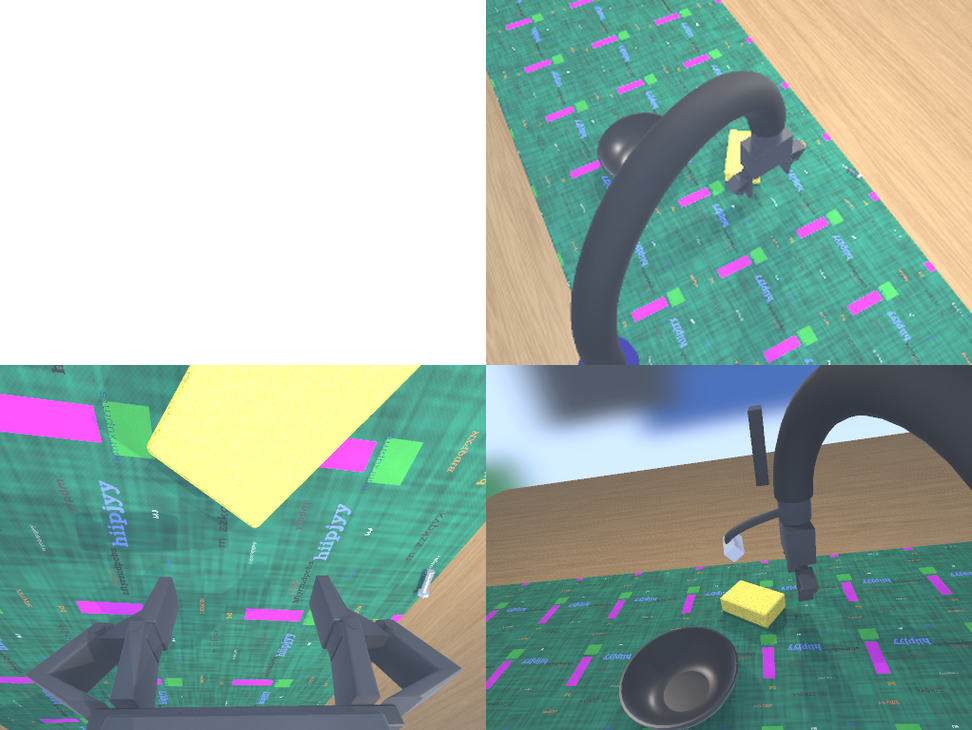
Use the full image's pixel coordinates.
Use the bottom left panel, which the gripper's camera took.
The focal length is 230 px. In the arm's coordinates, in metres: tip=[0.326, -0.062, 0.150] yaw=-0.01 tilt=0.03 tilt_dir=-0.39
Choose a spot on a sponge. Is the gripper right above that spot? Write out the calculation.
Sponge: pixel (273, 415)
Going straight down, the gripper lands at: (241, 534)
Offset right in the image ≈ 0.012 m
Offset up in the image ≈ 0.081 m
Image right, in the arm's axes = (cos(yaw), sin(yaw)) = (cos(-0.01), sin(-0.01)) = (1.000, -0.010)
Image up, in the arm's axes = (-sin(yaw), cos(yaw)) = (0.010, 1.000)
Move = offset right * image right + offset up * image up = 0.012 * (1.000, -0.010) + 0.081 * (0.010, 1.000) = (0.013, 0.081) m
Target = tip + move = (0.326, -0.062) + (0.013, 0.081) = (0.339, 0.019) m
Distance to move = sqrt(0.013^2 + 0.081^2) = 0.082 m
Lined up (within 0.02 m)? 0.082 >= 0.02, so no
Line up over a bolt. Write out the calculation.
Bolt: pixel (426, 584)
Going straight down, the gripper lands at: (241, 534)
Offset right in the image ≈ 0.165 m
Offset up in the image ≈ -0.053 m
Image right, in the arm's axes = (cos(yaw), sin(yaw)) = (cos(-0.01), sin(-0.01)) = (1.000, -0.010)
Image up, in the arm's axes = (-sin(yaw), cos(yaw)) = (0.010, 1.000)
Move = offset right * image right + offset up * image up = 0.165 * (1.000, -0.010) + (-0.053) * (0.010, 1.000) = (0.164, -0.055) m
Target = tip + move = (0.326, -0.062) + (0.164, -0.055) = (0.490, -0.117) m
Distance to move = sqrt(0.164^2 + (-0.055)^2) = 0.173 m
Lined up already (within 0.02 m)? 0.173 >= 0.02, so no
